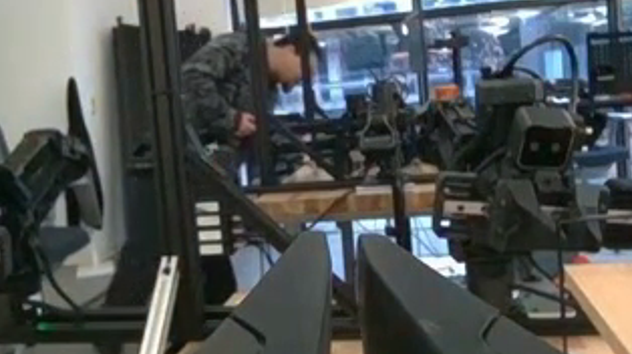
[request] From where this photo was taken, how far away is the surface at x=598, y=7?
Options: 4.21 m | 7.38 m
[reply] 4.21 m
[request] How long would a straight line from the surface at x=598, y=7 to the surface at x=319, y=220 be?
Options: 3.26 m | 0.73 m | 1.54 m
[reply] 3.26 m
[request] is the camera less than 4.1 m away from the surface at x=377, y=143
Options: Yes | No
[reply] Yes
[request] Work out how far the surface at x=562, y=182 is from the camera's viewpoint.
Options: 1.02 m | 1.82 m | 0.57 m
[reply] 0.57 m
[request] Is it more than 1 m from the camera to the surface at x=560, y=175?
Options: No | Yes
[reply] No
